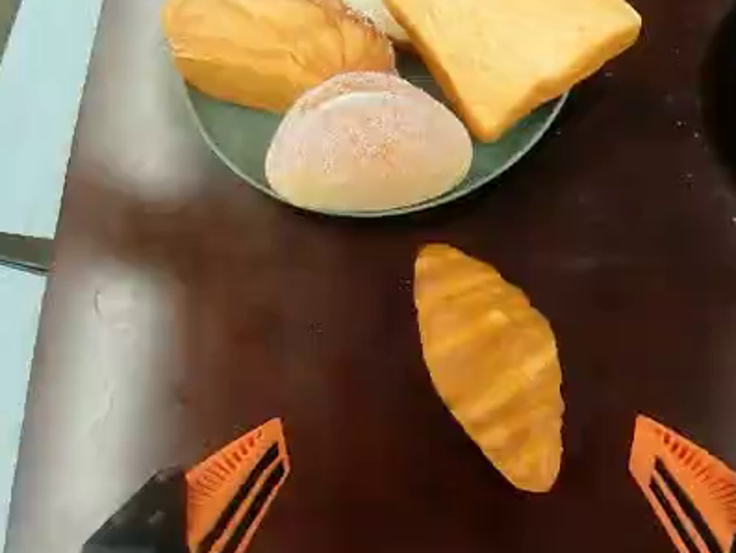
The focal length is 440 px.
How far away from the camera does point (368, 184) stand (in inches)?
9.55

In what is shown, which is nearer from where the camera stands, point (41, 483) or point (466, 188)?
point (466, 188)

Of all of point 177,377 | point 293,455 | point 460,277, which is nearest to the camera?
point 460,277

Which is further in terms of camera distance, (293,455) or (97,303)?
(97,303)

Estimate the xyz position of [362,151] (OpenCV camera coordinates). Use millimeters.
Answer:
(-1, -60, 233)

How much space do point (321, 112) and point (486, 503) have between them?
0.223m

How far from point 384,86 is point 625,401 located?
21.4cm

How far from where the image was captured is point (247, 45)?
27.5 centimetres

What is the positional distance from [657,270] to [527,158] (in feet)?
0.348

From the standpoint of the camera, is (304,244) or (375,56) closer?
(375,56)

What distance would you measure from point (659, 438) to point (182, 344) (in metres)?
0.268

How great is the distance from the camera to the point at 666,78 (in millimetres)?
270

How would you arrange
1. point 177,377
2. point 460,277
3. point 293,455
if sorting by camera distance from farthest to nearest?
1. point 177,377
2. point 293,455
3. point 460,277

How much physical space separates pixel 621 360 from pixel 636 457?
0.090m

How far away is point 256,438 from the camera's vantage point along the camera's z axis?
165 mm

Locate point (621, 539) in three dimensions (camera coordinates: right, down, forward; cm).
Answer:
(13.5, 14.1, 20.0)

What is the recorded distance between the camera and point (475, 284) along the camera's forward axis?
0.743 ft

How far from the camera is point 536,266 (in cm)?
25.6

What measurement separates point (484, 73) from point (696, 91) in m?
0.141

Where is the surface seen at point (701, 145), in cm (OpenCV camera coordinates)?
(20.6, -8.4, 25.3)

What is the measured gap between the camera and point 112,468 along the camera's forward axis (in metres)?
0.282

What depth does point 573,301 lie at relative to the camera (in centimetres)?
24.5

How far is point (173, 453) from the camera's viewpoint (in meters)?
0.276
